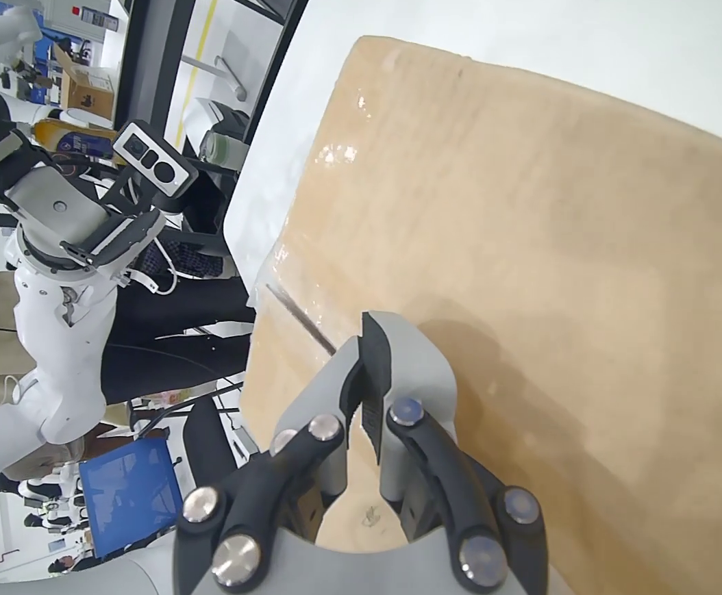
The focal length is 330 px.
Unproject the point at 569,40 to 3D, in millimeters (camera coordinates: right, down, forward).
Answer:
(150, -186, 226)

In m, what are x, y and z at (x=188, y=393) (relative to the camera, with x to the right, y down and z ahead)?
(-0.669, 0.381, 1.266)

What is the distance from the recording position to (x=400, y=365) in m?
0.089

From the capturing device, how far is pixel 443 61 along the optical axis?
11.9 centimetres

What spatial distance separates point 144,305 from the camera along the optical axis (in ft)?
2.643

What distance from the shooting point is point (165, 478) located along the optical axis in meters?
1.235

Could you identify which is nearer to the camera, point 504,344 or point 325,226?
point 504,344

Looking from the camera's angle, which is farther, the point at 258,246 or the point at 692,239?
the point at 258,246

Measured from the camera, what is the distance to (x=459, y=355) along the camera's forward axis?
0.117m

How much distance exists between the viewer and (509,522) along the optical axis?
0.194 feet

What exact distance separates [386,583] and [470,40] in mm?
369

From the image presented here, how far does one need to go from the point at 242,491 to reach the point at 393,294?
0.285ft

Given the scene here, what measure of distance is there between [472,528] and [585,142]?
10.1 cm

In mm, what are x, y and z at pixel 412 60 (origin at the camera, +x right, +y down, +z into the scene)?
(20, -91, 128)

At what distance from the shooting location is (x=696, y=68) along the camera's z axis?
0.172 m

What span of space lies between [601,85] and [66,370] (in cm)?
63.3

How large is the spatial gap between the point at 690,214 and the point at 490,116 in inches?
2.55

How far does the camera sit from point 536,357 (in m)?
0.098

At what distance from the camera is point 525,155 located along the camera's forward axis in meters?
0.100

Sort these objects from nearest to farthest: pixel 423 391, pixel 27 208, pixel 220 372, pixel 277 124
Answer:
pixel 423 391 → pixel 27 208 → pixel 277 124 → pixel 220 372

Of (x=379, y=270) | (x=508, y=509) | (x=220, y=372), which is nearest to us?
(x=508, y=509)

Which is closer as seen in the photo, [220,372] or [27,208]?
[27,208]

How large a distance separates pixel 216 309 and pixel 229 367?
19.7 centimetres
